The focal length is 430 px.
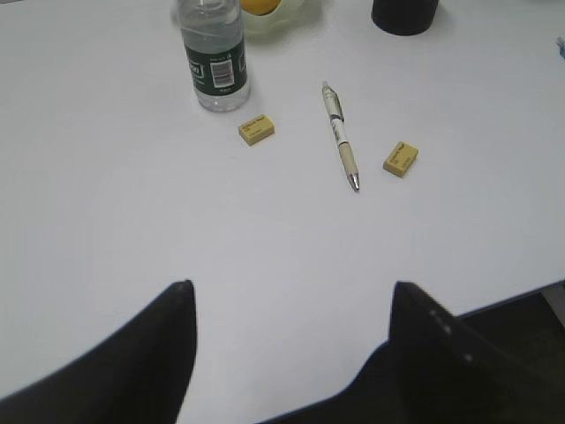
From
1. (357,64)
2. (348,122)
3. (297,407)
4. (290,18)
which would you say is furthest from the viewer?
(290,18)

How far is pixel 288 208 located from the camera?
1.306 feet

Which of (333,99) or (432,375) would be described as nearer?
(432,375)

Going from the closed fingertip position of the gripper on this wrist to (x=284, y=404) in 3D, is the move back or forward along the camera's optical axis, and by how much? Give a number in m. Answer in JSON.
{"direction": "forward", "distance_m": 0.186}

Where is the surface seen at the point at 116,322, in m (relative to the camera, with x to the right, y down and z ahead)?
(-0.129, 0.099, 0.341)

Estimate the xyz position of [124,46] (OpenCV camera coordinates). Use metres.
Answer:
(-0.194, -0.182, 0.535)

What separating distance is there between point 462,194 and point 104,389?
0.39 m

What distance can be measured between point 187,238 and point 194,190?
5.2cm

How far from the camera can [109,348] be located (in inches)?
3.29

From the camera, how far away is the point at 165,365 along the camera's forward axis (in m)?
0.10

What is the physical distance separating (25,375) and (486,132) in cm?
46.1

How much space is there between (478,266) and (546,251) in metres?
0.06

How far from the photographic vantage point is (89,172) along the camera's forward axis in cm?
42.4

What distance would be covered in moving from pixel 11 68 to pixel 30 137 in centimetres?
12.4

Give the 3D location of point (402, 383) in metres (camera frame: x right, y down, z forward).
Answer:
(0.030, 0.047, 0.109)

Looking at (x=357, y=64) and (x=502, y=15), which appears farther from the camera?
(x=502, y=15)

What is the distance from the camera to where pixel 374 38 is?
1.759 feet

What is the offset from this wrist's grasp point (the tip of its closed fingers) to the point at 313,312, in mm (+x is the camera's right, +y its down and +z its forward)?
(22, 60, 223)

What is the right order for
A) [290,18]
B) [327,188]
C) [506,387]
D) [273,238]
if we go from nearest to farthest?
1. [506,387]
2. [273,238]
3. [327,188]
4. [290,18]

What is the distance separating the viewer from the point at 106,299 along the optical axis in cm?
35.2

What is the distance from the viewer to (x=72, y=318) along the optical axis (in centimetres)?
34.3

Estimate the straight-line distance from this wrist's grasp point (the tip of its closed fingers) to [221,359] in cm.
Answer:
22.7

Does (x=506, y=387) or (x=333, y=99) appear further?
(x=333, y=99)

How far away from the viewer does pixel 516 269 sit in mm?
363

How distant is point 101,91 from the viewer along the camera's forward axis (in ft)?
1.61

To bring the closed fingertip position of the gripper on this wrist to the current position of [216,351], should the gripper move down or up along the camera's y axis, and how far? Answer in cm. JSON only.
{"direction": "down", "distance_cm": 8.5}

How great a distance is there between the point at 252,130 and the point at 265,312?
0.608ft
